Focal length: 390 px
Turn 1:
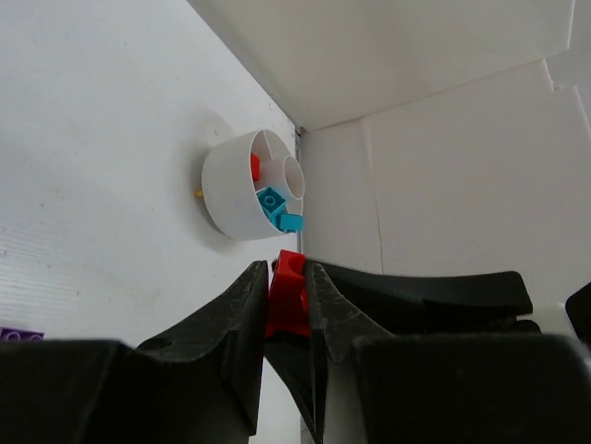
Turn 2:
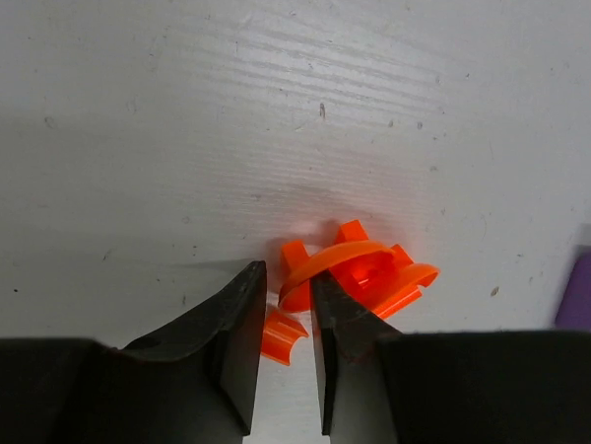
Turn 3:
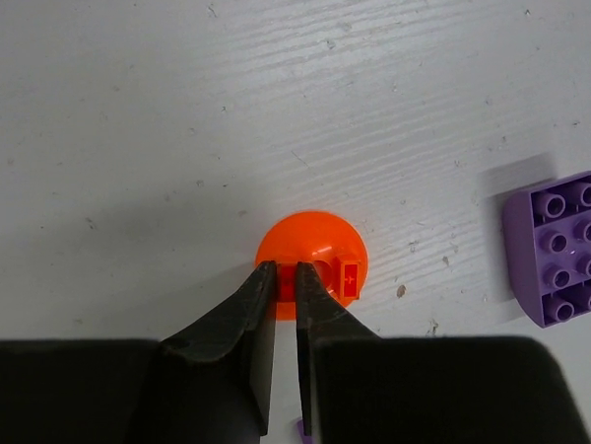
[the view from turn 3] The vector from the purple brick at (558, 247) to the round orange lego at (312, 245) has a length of 10.2 centimetres.
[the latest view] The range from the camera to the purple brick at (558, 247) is 15.5 centimetres.
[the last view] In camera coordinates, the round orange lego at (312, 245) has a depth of 15.2 centimetres.
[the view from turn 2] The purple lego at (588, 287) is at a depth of 20.2 centimetres.
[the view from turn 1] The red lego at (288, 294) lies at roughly 14.5 centimetres from the camera.
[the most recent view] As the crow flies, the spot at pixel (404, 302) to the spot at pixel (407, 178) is 5.6 centimetres.
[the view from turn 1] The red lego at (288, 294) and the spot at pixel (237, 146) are 38.0 centimetres apart.
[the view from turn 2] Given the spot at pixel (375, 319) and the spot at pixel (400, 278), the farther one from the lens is the spot at pixel (400, 278).
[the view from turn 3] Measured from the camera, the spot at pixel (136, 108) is 14.1 centimetres away.
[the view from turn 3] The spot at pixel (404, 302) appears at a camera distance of 17.3 centimetres.
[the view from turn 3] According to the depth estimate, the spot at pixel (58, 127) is 13.9 centimetres from the camera.
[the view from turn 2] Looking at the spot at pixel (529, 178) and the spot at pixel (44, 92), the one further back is the spot at pixel (529, 178).
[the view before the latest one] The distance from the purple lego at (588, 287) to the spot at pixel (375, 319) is 18.0 centimetres.
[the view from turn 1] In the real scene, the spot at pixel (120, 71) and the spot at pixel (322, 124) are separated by 56.9 centimetres, point to point.
